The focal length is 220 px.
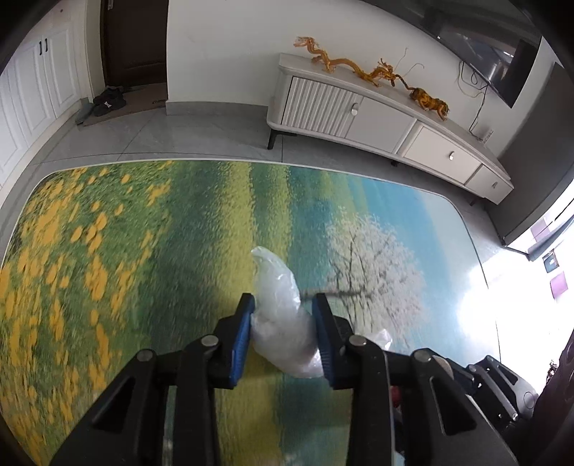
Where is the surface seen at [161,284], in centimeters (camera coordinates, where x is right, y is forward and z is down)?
(-8.0, 12.6, 2.8)

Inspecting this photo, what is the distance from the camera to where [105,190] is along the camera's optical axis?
151 millimetres

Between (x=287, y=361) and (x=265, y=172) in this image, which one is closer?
(x=287, y=361)

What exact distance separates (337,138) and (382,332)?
924 mm

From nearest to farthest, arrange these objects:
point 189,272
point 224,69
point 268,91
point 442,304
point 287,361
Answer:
point 287,361
point 189,272
point 442,304
point 224,69
point 268,91

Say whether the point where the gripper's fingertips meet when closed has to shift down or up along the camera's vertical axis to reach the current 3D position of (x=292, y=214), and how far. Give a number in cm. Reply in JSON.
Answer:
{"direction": "up", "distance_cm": 5.6}

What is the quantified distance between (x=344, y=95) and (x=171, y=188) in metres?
0.82

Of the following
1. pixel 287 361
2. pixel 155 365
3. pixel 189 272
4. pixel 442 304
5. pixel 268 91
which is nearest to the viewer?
pixel 155 365

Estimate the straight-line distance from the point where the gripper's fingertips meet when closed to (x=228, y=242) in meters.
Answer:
0.06

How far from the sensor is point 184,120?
3.219 ft

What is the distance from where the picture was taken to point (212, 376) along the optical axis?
0.203 feet

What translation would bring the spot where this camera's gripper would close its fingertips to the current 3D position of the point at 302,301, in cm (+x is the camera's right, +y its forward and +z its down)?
(1.2, 1.0, 0.4)

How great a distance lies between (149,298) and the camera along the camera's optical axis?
119 millimetres

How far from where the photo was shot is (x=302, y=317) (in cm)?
10.4

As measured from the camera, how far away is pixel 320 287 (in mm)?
147

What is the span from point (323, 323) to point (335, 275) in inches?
2.68

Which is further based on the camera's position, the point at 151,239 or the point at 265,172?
the point at 265,172

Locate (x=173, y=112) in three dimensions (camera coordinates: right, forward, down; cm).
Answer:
(-63.6, 98.6, -74.3)

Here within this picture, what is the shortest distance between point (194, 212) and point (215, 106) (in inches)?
45.03

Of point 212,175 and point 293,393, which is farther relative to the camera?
point 212,175

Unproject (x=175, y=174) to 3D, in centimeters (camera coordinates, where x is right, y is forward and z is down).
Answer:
(-9.7, 17.4, -6.0)

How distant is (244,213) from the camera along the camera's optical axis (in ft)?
0.55

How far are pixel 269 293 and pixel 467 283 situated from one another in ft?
0.74

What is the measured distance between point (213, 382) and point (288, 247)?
11.0cm

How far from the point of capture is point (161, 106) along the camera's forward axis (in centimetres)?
104.8

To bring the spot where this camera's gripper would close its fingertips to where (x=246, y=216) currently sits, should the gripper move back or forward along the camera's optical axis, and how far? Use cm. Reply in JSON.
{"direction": "forward", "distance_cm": 3.5}

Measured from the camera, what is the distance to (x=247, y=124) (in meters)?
1.03
